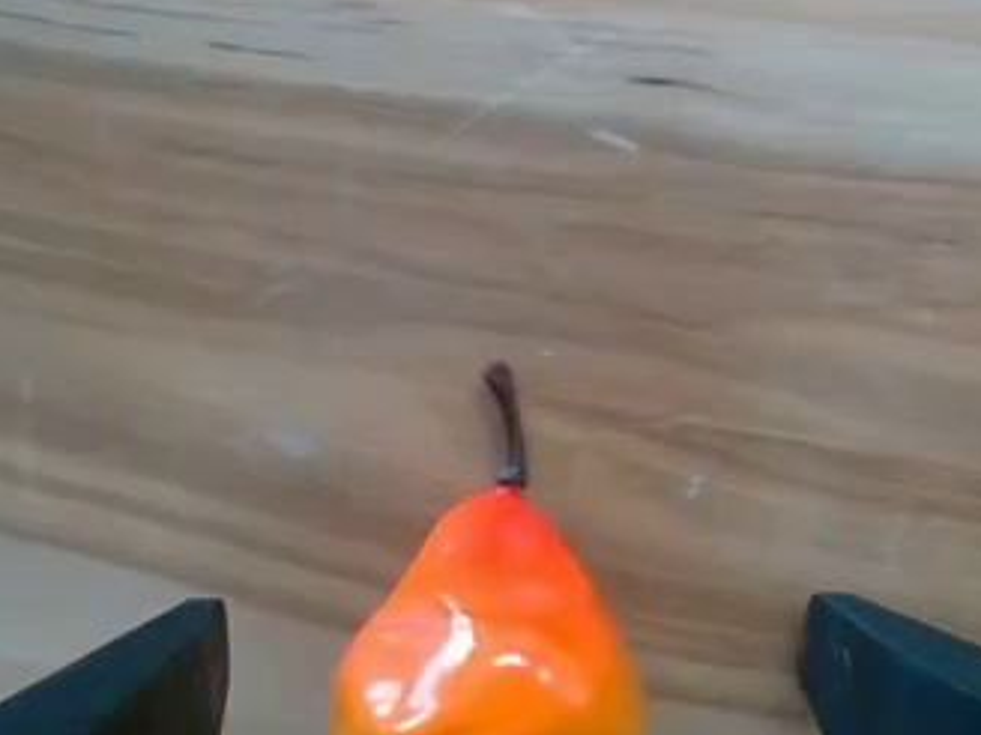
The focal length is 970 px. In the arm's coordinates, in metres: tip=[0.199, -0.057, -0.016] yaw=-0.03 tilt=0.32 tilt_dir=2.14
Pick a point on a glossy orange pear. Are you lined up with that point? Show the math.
Glossy orange pear: pixel (486, 670)
Where the gripper would land: (540, 628)
Offset right in the image: about -0.004 m
Offset up in the image: about 0.000 m
Image right, in the arm's axes = (cos(yaw), sin(yaw)) = (cos(-0.03), sin(-0.03)) = (1.000, -0.030)
Image up, in the arm's axes = (-sin(yaw), cos(yaw)) = (0.030, 1.000)
Move = offset right * image right + offset up * image up = -0.004 * (1.000, -0.030) + 0.000 * (0.030, 1.000) = (-0.004, 0.000) m
Target = tip + move = (0.199, -0.057) + (-0.004, 0.000) = (0.195, -0.057) m
Distance to move = sqrt((-0.004)^2 + 0.000^2) = 0.004 m
Lined up (within 0.02 m)? 0.004 < 0.02, so yes
